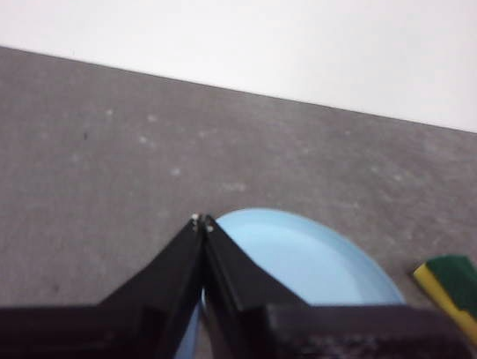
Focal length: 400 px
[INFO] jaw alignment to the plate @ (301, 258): Right by 105 mm, then down by 187 mm
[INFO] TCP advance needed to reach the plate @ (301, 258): 243 mm
